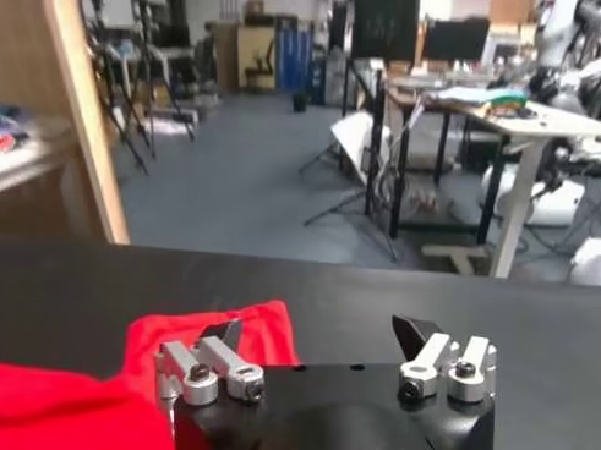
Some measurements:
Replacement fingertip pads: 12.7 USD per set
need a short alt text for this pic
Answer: A robot gripper over a black table with red cloth on it, in a cluttered workshop.
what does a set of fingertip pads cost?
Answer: 12.7 USD
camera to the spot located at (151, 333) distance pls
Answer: about 1.1 feet
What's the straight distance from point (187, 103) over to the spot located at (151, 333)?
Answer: about 17.8 feet
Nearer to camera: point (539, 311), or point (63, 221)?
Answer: point (539, 311)
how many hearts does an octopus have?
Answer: An octopus has three hearts.
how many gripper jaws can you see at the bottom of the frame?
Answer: Two
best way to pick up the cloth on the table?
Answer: Pinch a raised fold or edge gently and lift slowly so it doesn't snag.
